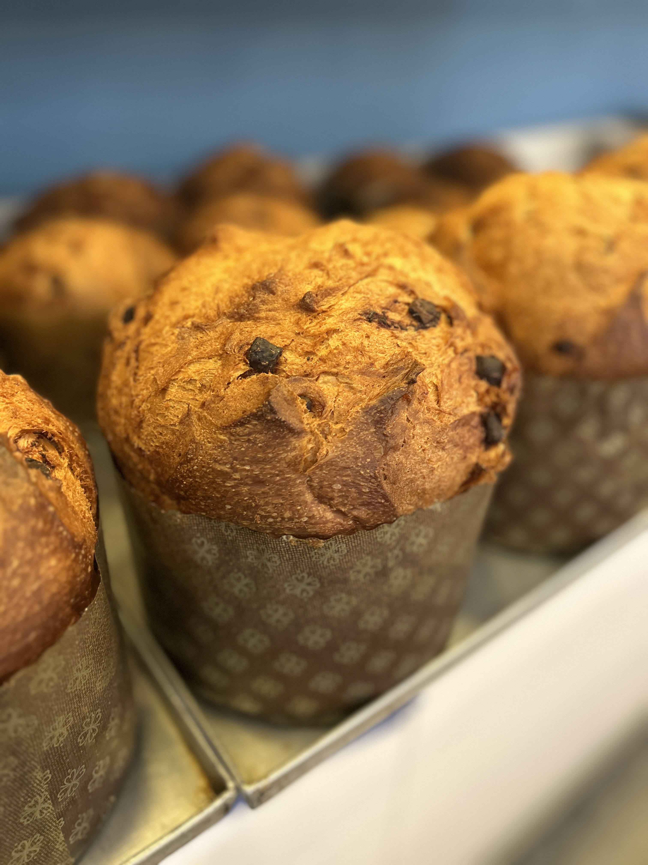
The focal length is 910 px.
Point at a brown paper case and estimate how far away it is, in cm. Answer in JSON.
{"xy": [302, 604], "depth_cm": 36.0}
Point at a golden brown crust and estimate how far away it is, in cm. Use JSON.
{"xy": [322, 393], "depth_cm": 33.6}
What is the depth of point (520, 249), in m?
0.435
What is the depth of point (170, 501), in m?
0.351
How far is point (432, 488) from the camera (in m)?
0.351
